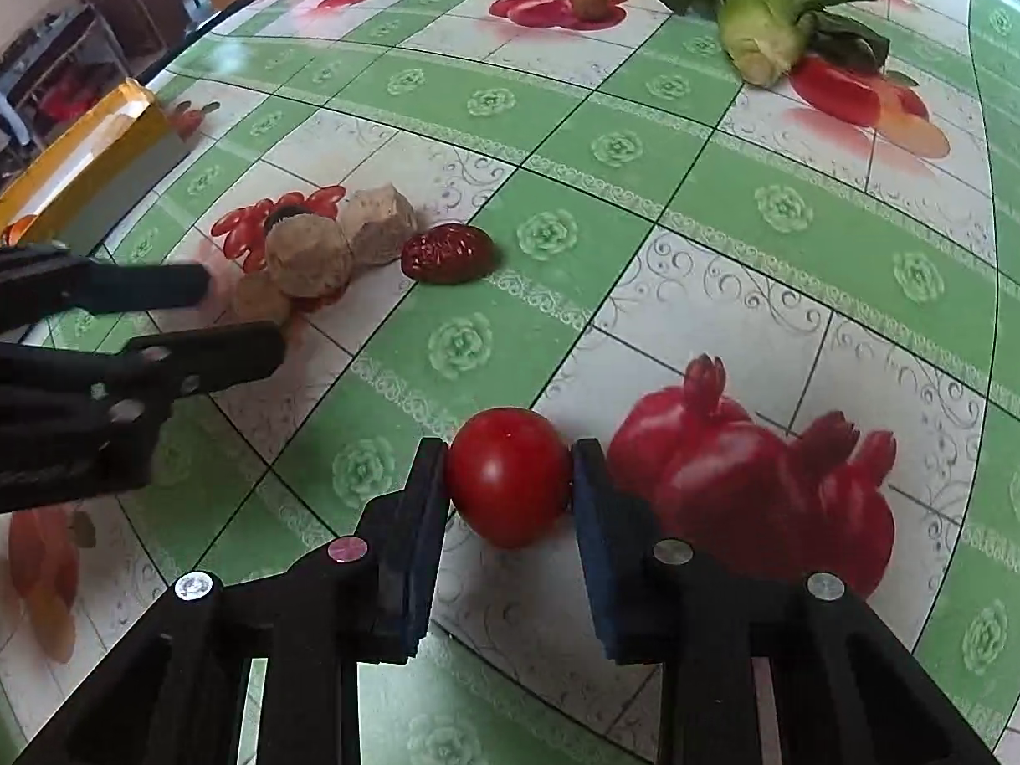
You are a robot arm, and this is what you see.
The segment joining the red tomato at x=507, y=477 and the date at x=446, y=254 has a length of 80 millimetres.
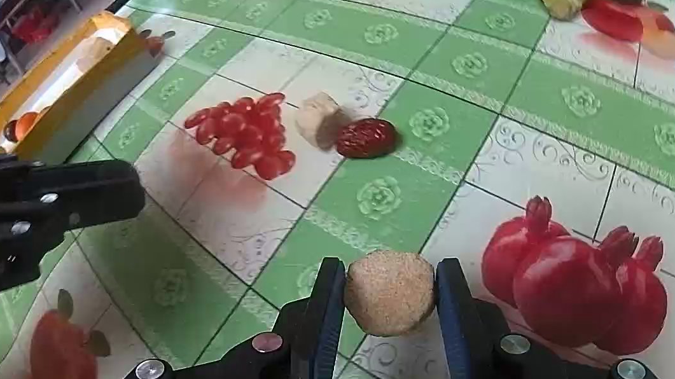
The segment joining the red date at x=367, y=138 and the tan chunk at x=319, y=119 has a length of 25 millimetres.
